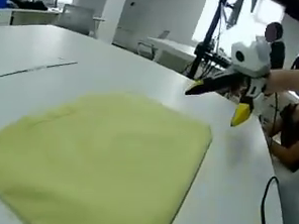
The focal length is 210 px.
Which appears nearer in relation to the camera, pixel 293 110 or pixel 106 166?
pixel 106 166

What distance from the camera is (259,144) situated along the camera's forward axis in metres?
0.518

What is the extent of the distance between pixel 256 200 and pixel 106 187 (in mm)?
240

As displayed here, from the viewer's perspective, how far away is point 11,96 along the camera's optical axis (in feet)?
0.954

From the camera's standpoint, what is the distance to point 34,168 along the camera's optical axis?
0.184 meters

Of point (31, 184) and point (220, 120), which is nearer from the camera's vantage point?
point (31, 184)

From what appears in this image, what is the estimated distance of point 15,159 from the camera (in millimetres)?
181

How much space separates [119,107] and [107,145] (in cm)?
12.1

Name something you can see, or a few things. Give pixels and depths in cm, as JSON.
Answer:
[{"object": "yellow garment", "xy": [96, 169], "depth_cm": 21.8}]

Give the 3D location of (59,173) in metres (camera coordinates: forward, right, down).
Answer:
(0.192, -0.089, 0.059)

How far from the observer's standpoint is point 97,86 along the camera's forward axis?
0.441 metres

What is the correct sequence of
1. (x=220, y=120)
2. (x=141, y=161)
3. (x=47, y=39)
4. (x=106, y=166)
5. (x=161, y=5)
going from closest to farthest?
(x=106, y=166) < (x=141, y=161) < (x=220, y=120) < (x=47, y=39) < (x=161, y=5)

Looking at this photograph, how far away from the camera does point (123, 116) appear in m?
0.351

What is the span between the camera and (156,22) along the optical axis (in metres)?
4.720

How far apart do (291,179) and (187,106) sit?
0.307 meters

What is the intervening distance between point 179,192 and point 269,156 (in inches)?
14.50

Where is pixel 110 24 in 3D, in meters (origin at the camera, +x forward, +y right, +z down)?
(4.285, -0.771, -1.904)

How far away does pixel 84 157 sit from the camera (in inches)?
8.92
